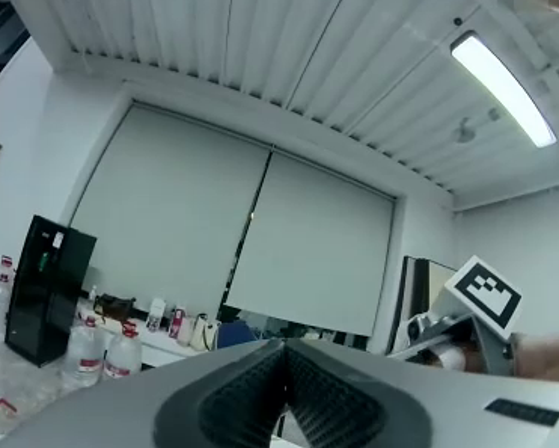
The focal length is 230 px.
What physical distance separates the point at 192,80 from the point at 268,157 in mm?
1275

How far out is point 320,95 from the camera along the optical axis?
2.150m

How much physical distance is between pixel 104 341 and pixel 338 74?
298.5 centimetres

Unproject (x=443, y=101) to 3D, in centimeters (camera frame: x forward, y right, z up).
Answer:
(167.8, 150.1, 113.5)

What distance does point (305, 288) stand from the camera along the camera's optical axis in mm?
2517

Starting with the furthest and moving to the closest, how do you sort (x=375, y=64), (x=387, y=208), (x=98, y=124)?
(x=387, y=208) > (x=98, y=124) > (x=375, y=64)

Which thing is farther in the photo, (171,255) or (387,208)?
(387,208)

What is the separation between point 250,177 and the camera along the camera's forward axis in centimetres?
258.6

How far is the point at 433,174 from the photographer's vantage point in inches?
107.83

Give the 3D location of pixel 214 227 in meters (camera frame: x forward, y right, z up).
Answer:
(2.386, -0.693, -0.031)

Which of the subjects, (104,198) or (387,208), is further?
(387,208)

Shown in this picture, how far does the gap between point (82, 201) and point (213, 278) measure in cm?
168.7

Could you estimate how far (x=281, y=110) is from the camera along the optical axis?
2474mm

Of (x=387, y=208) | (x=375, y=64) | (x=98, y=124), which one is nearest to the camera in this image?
(x=375, y=64)

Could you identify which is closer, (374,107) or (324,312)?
(374,107)

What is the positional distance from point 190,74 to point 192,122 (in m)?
0.561

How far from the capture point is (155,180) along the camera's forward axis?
2.302 meters

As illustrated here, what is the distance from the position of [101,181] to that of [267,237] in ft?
6.432

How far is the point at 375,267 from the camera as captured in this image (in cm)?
280.8

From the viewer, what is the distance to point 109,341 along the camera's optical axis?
1.425m

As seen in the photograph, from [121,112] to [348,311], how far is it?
3638mm

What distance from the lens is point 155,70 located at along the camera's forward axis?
219.1cm

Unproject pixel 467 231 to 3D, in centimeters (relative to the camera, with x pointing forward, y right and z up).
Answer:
(279.7, 279.0, -9.9)
